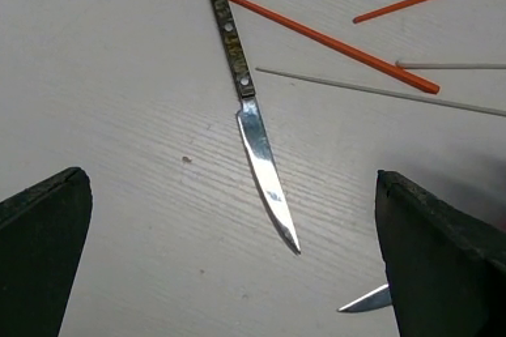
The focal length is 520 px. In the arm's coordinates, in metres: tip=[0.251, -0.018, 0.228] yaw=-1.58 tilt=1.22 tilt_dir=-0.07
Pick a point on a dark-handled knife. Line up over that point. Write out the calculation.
Dark-handled knife: pixel (246, 114)
Going straight down, the gripper lands at: (189, 248)
Error right in the picture ~ 0.039 m
Error up in the picture ~ 0.099 m
Picture right, in the arm's axes = (cos(yaw), sin(yaw)) = (cos(-1.58), sin(-1.58)) = (-0.009, -1.000)
Picture up, in the arm's axes = (-sin(yaw), cos(yaw)) = (1.000, -0.009)
Move = error right * picture right + error up * picture up = 0.039 * (-0.009, -1.000) + 0.099 * (1.000, -0.009) = (0.099, -0.040) m
New position = tip + move = (0.251, -0.018) + (0.099, -0.040) = (0.350, -0.058) m
Distance to move = sqrt(0.099**2 + (-0.040)**2) = 0.107 m
Lined up to begin with (within 0.02 m)? 0.107 >= 0.02, so no
